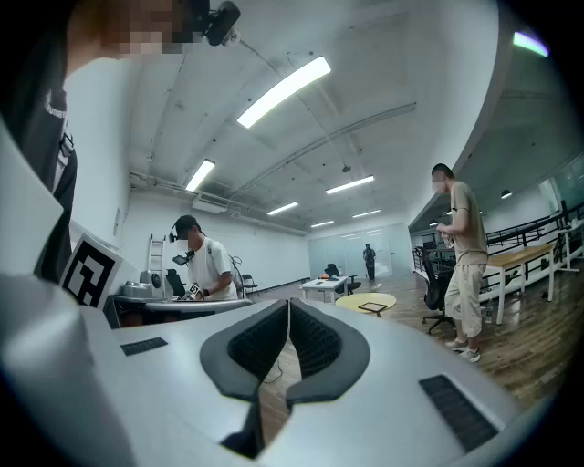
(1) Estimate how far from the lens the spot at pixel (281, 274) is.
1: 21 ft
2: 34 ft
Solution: 1
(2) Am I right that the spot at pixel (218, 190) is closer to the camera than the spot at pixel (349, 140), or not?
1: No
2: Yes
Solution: 1
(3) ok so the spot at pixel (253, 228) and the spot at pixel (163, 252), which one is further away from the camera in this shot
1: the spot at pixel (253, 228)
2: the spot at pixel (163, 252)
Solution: 1
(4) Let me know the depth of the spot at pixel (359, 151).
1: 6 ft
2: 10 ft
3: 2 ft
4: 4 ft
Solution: 2
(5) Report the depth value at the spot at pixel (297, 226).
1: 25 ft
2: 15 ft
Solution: 1
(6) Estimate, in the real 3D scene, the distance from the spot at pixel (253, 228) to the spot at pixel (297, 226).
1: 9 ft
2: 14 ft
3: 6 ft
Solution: 1
